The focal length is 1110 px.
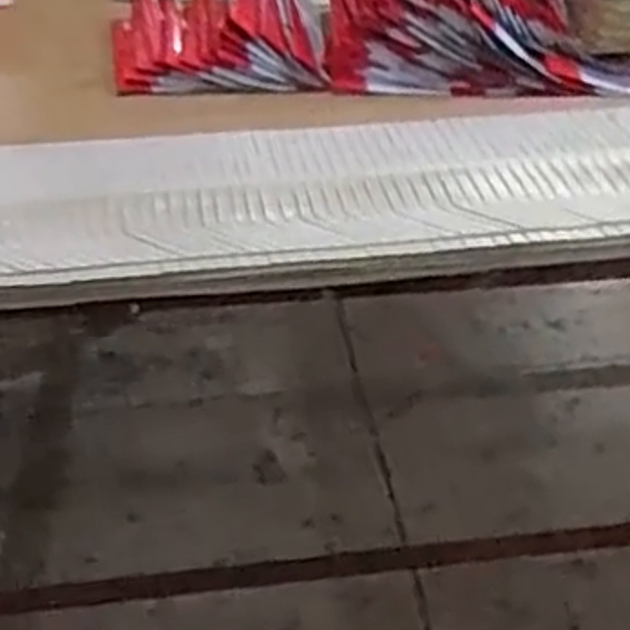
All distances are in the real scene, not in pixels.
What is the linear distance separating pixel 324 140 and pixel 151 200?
1.151 feet

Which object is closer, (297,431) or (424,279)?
(424,279)

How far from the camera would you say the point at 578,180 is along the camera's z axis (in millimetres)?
1240

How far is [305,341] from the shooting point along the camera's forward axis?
2.26 m

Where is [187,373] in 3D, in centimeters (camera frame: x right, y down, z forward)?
(-25.7, 11.8, 227.8)

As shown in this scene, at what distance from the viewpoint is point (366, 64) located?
153.7 cm

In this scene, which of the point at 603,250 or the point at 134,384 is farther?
the point at 134,384

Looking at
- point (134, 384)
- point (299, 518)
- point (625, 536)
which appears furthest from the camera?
point (134, 384)

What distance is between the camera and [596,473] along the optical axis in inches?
75.60

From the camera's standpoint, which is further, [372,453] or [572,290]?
[572,290]

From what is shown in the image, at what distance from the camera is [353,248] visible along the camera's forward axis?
3.515ft

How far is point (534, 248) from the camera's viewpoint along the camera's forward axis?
1.09 metres

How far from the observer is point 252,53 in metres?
1.55

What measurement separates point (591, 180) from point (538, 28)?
0.40 m

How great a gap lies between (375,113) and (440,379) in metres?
0.92

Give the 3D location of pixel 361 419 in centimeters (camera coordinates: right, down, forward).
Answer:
(8.6, 19.0, 204.4)

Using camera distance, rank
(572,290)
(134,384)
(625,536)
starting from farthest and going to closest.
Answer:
(572,290)
(134,384)
(625,536)

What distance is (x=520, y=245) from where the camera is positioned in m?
1.10

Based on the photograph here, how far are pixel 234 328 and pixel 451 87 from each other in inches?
35.79

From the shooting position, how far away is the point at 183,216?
1.17 meters

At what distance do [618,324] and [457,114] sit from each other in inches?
43.78

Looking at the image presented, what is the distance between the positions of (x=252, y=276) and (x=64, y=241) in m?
0.20

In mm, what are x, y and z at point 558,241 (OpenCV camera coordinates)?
(244, -73, 1099)
